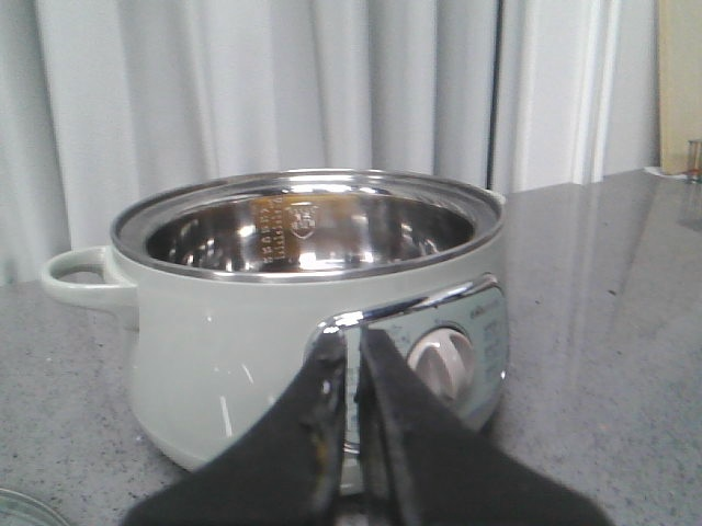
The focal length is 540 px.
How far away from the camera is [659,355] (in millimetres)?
443

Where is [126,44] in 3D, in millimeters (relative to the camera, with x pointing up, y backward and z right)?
(216, -599, -247)

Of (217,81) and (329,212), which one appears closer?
(329,212)

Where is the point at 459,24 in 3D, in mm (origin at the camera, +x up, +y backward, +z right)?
(326, -819, 162)

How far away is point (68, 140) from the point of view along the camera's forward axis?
602 millimetres

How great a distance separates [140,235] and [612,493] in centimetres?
31.4

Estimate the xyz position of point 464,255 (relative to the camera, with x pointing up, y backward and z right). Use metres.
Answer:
(-0.007, -0.276, 0.058)

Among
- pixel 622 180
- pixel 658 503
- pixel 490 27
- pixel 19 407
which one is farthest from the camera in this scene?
pixel 622 180

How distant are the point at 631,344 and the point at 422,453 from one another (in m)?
0.460

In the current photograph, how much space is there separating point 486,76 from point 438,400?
0.839 metres

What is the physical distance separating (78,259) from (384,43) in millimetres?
588

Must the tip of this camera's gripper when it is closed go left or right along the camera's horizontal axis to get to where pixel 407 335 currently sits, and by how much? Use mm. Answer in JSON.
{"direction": "right", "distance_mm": 27}

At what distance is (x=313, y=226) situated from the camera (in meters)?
0.458

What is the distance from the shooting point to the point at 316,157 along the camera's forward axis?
75.0 cm

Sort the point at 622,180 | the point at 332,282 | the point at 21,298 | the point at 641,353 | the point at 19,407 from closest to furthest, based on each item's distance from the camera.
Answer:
the point at 332,282
the point at 19,407
the point at 641,353
the point at 21,298
the point at 622,180

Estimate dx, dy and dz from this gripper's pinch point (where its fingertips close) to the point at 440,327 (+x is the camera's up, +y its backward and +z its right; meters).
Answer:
(-0.009, -0.148, 0.044)

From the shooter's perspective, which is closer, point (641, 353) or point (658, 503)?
point (658, 503)

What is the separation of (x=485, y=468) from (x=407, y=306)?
0.637 feet

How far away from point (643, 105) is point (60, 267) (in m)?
1.044

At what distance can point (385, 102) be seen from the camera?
81.0 centimetres

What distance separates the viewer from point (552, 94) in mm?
917

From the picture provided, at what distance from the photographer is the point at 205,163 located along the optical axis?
0.696 m

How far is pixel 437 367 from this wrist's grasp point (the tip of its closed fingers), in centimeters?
15.1

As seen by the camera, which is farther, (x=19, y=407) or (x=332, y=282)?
(x=19, y=407)

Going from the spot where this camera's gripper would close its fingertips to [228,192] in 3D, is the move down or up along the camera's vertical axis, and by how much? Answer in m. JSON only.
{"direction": "up", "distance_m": 0.072}

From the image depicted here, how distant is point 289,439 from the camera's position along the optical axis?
0.230 feet

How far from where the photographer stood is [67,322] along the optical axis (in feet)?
1.722
